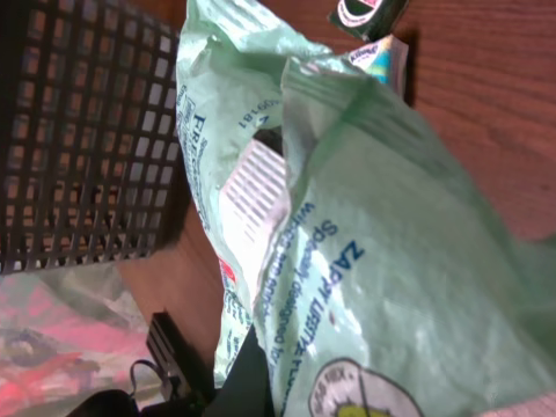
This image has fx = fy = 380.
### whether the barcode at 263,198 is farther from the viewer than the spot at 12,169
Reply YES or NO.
NO

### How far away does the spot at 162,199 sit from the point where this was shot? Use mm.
574 mm, roughly.

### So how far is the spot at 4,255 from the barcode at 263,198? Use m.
It's about 0.516 m.

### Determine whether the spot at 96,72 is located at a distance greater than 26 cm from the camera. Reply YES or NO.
YES

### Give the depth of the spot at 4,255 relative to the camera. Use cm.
Roughly 46.7 cm from the viewpoint.

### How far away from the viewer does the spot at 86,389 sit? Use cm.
I'd estimate 105.4 cm.

